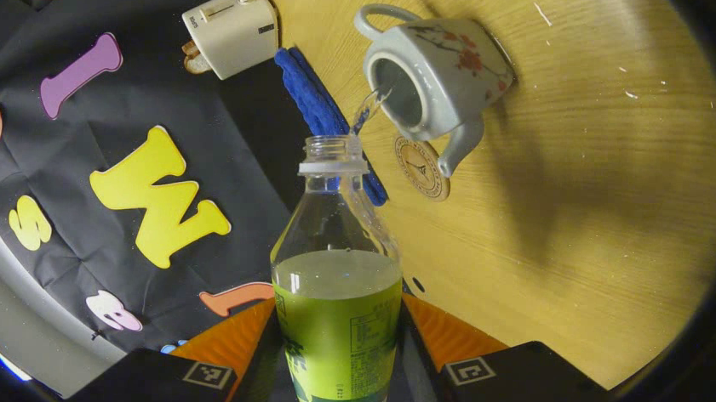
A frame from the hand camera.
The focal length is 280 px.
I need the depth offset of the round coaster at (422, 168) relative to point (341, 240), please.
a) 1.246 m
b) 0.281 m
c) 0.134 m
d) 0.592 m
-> b)
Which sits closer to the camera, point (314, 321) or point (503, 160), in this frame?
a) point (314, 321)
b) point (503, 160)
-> a)
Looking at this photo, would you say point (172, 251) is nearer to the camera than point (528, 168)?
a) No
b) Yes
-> a)
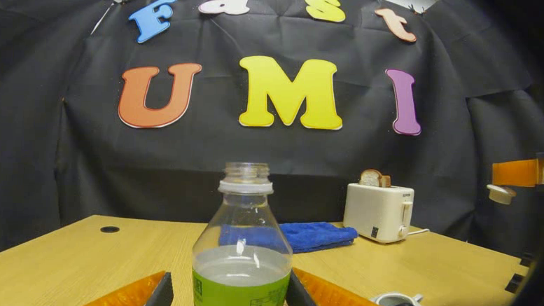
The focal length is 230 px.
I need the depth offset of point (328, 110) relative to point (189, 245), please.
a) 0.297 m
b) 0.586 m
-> a)
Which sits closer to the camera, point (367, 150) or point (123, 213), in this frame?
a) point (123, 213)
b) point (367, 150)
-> a)
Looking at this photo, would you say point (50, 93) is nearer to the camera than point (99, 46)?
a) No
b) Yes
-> b)
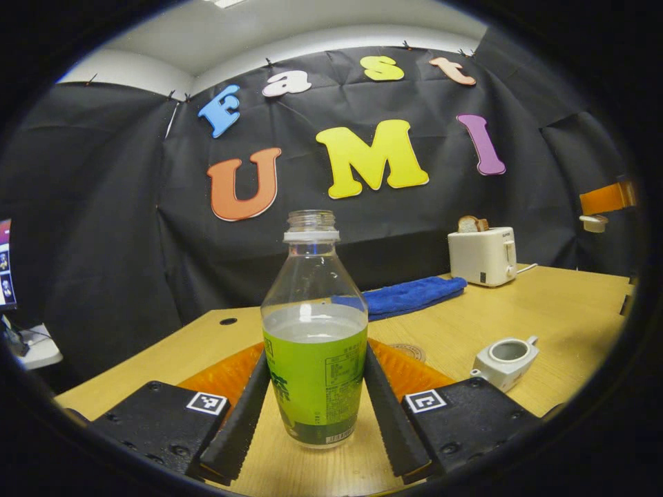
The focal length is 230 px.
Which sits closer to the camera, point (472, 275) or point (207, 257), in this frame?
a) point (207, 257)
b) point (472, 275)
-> b)
